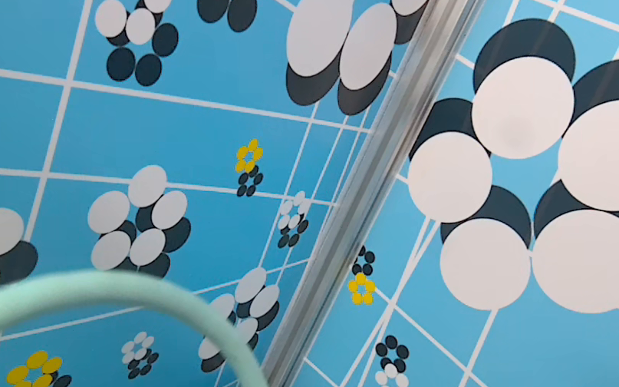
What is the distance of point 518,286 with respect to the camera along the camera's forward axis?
0.56 metres

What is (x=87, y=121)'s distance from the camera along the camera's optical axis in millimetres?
333

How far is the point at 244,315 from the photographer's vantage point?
1.985ft

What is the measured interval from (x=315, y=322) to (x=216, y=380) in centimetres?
15.0

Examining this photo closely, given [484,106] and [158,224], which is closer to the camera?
[158,224]

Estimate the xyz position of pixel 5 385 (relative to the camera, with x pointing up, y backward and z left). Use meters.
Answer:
(-0.146, -0.377, 0.249)

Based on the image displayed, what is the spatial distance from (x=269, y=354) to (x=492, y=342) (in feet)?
0.92

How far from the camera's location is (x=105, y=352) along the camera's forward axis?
1.471 ft

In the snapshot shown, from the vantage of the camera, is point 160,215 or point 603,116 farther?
point 603,116

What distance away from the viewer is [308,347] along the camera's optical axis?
697 mm

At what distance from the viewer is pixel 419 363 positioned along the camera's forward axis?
61.5cm

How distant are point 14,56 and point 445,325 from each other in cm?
49.8

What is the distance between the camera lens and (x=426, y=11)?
57.5 centimetres

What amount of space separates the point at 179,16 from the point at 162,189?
127 mm

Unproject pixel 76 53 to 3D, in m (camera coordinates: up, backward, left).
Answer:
(0.079, -0.308, 0.144)

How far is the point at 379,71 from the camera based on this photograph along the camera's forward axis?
56.5 cm

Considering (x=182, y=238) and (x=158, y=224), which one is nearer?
(x=158, y=224)

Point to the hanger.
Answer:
(35,300)
